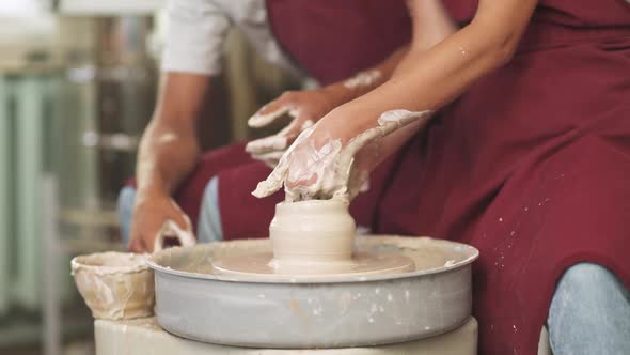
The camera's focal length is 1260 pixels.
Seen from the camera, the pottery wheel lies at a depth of 1.58 m.
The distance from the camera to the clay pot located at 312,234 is 1.57 m.
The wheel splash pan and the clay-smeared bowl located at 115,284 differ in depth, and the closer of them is the wheel splash pan.
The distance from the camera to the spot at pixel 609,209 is 1.48 m.
